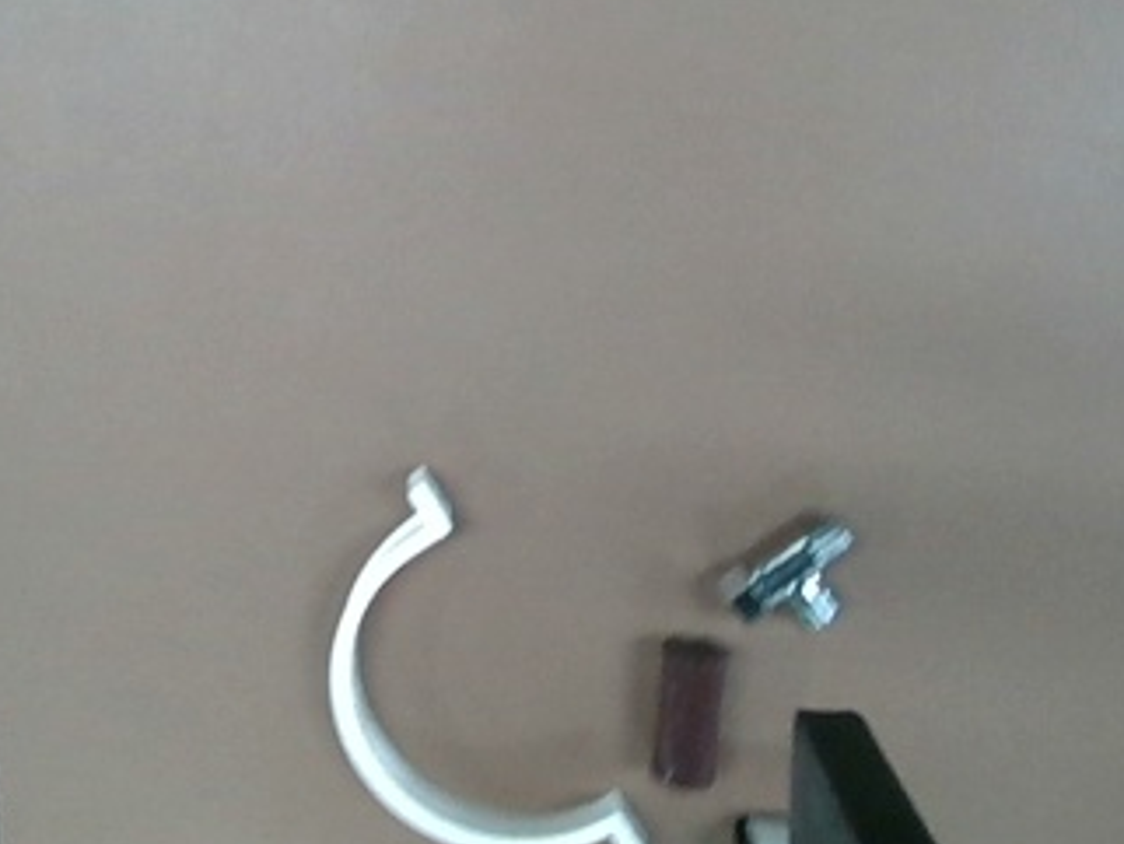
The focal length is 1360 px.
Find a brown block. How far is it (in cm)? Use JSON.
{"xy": [684, 709], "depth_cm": 59.0}
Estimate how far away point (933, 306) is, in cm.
59.1
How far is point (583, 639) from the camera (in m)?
0.61
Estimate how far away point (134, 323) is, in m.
0.61
